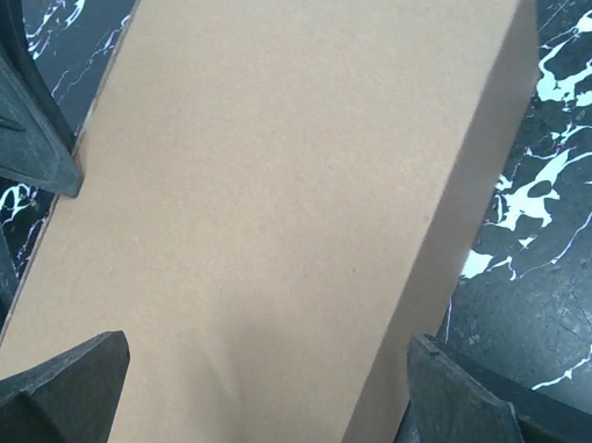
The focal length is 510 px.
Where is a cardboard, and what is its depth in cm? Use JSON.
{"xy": [300, 133], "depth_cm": 19.1}
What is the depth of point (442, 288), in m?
0.20
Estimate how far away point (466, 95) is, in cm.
16.6
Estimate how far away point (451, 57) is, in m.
0.17
